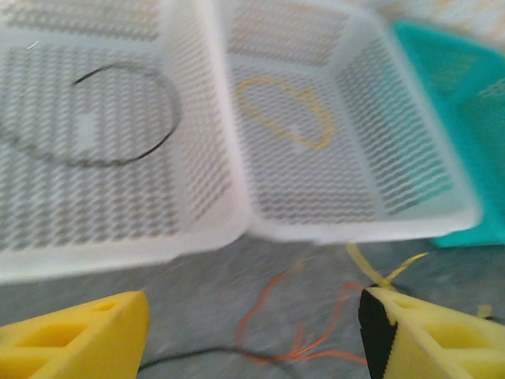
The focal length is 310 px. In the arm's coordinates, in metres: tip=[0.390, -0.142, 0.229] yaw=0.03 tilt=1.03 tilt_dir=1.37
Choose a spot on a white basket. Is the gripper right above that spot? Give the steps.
White basket: pixel (383, 181)
Going straight down, the gripper lands at: (170, 350)
Gap right in the image ≈ 0.246 m
Gap up in the image ≈ 0.200 m
Image right, in the arm's axes = (cos(yaw), sin(yaw)) = (cos(0.03), sin(0.03)) = (1.000, 0.030)
Image up, in the arm's axes = (-sin(yaw), cos(yaw)) = (-0.030, 1.000)
Move = gap right × image right + gap up × image up = 0.246 × (1.000, 0.030) + 0.200 × (-0.030, 1.000) = (0.240, 0.207) m
Target = tip + move = (0.390, -0.142) + (0.240, 0.207) = (0.630, 0.065) m
Length of the move = √(0.240² + 0.207²) = 0.317 m
Lined up (within 0.02 m)? 0.317 ≥ 0.02, so no
